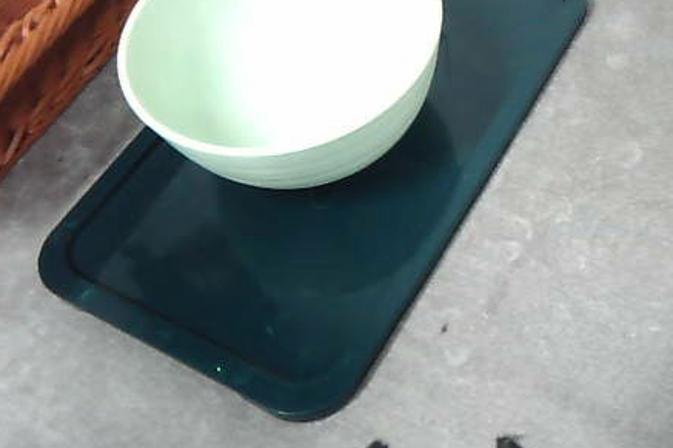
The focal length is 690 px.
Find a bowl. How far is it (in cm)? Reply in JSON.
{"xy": [277, 54], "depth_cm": 33.4}
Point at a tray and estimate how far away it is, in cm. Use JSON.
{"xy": [277, 293], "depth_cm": 29.6}
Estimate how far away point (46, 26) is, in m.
0.297
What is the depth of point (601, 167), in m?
0.314
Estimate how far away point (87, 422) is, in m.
0.282
